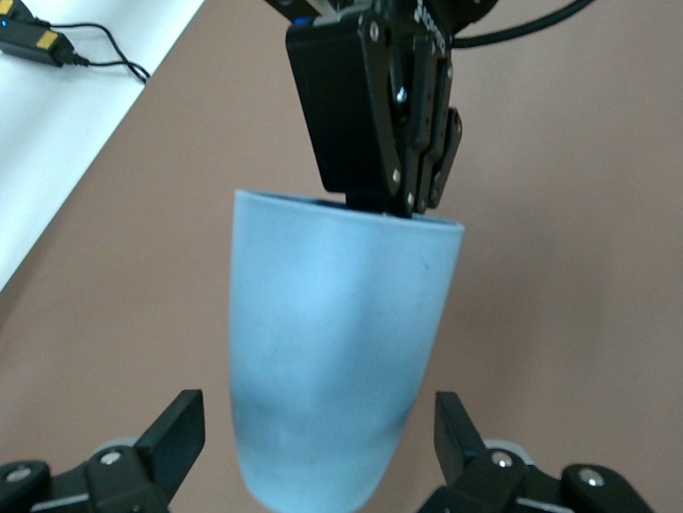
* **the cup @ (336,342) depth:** 13.3 centimetres
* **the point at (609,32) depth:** 61.4 centimetres
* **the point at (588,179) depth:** 52.9 centimetres
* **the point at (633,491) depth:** 9.4 centimetres
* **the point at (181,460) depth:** 13.2 centimetres
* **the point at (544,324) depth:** 46.5 centimetres
